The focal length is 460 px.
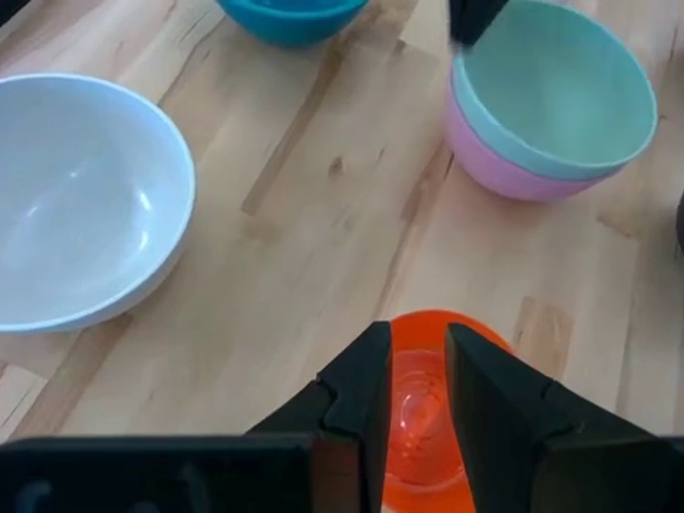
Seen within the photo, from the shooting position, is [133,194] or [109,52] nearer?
[133,194]

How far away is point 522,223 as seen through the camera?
0.36 m

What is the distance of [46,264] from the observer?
294 millimetres

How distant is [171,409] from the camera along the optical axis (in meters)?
0.28

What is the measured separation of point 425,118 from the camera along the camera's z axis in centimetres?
39.1

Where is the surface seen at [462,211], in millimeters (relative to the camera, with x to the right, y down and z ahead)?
(96, -36, 361)

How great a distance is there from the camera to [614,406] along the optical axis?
0.32 m

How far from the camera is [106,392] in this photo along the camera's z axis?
28.3 cm

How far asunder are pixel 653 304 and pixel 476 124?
211mm

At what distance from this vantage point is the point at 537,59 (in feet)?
1.13

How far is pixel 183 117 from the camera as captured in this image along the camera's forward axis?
1.186ft

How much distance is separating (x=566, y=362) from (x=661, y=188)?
20.3 cm

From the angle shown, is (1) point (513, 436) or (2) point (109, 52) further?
(2) point (109, 52)

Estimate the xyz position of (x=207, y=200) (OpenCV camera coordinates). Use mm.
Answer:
(-95, -40, 338)

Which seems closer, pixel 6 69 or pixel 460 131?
pixel 460 131

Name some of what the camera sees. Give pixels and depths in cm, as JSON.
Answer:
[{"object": "pink plastic bowl", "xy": [512, 183], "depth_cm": 31.3}]

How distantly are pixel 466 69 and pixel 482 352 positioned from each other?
0.950 ft

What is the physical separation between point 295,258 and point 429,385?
12.7cm
